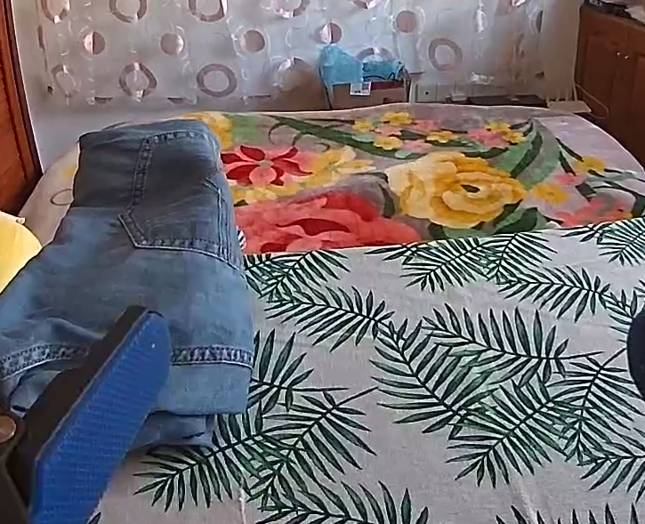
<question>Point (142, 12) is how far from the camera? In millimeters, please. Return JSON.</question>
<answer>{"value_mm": 1823}</answer>
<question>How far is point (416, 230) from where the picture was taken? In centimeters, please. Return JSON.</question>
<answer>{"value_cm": 100.6}</answer>
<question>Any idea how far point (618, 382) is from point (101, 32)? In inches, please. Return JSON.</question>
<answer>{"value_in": 81.1}</answer>
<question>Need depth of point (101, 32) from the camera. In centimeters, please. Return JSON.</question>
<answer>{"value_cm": 184.6}</answer>
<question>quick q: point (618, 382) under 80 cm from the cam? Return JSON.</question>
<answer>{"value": true}</answer>
